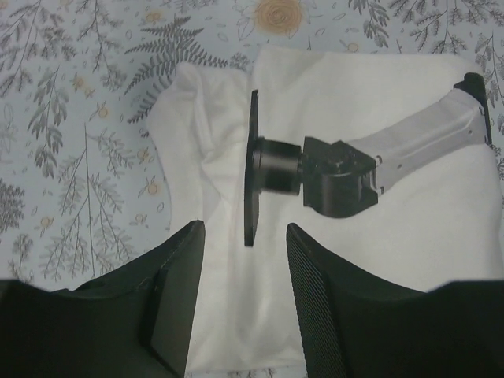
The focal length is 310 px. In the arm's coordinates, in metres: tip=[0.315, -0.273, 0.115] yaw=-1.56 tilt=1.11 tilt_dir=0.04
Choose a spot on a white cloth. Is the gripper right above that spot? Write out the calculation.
White cloth: at (429, 234)
Where the gripper would land: (249, 240)
Gap right in the picture ≈ 0.122 m
Gap up in the picture ≈ 0.004 m
Picture right, in the arm's axes = (cos(yaw), sin(yaw)) = (cos(-1.56), sin(-1.56)) = (0.011, -1.000)
Picture up, in the arm's axes = (-sin(yaw), cos(yaw)) = (1.000, 0.011)
Move = gap right × picture right + gap up × picture up = 0.122 × (0.011, -1.000) + 0.004 × (1.000, 0.011) = (0.005, -0.122) m
New position = tip + move = (0.315, -0.273) + (0.005, -0.122) = (0.320, -0.395) m
Distance to move = √(0.005² + (-0.122)²) = 0.122 m
Lined up (within 0.02 m)? 0.122 ≥ 0.02, so no
